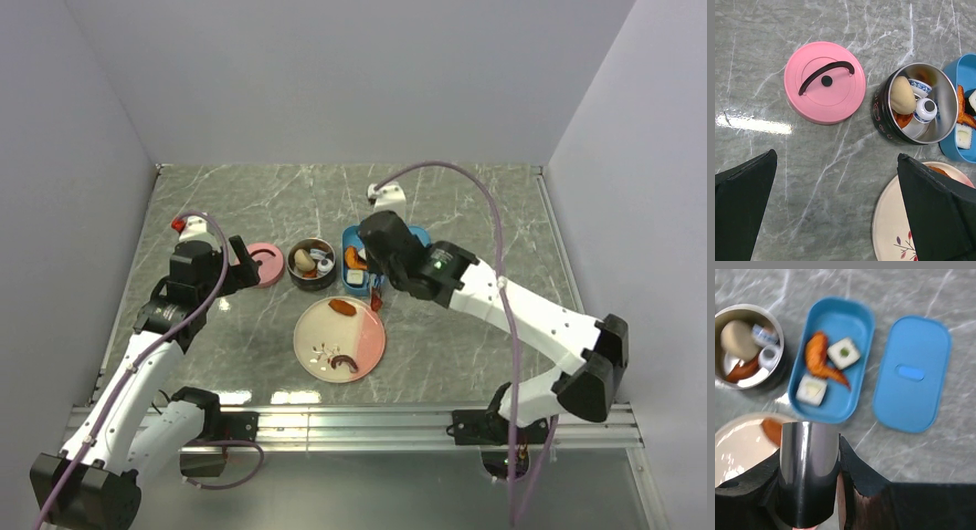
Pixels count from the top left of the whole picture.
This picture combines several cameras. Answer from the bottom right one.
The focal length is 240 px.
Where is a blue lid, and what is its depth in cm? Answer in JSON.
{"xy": [911, 373], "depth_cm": 38.0}
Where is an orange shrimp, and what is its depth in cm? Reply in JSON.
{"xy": [821, 358], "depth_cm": 36.8}
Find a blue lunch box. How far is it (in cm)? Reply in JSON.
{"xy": [858, 322], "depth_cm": 39.1}
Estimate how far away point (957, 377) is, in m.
0.39
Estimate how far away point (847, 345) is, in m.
0.37
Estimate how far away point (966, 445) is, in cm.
37.5
